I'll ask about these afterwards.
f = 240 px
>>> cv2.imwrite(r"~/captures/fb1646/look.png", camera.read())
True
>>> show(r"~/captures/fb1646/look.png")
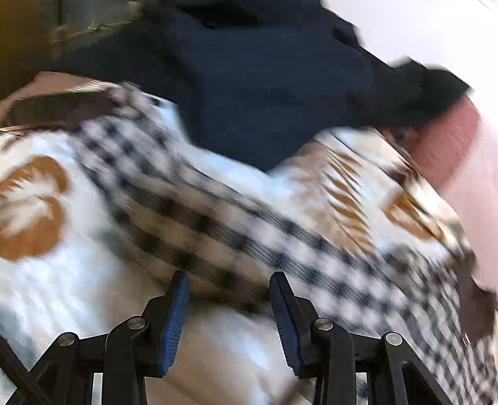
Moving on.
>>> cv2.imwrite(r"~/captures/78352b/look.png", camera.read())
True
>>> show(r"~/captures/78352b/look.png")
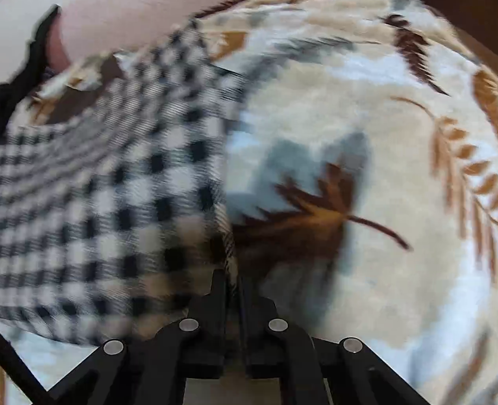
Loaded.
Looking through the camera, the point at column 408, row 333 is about 4.0in away.
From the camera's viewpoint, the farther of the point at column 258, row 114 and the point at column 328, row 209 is the point at column 258, row 114.
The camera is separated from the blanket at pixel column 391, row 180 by 5.7in.
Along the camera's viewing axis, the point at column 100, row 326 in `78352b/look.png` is 4.6in out.
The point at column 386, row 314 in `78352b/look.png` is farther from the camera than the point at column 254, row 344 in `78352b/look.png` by 1.5in.
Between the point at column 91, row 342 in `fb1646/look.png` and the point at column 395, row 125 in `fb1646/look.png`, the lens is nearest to the point at column 91, row 342 in `fb1646/look.png`.
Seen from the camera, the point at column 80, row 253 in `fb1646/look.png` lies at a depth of 6.0in.
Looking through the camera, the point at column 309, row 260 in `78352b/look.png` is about 5.3in away.
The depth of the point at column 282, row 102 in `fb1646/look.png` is 9.0in.
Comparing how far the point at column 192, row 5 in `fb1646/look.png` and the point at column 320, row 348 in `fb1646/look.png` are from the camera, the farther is the point at column 192, row 5 in `fb1646/look.png`.
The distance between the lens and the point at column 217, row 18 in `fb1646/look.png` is 10.5in.
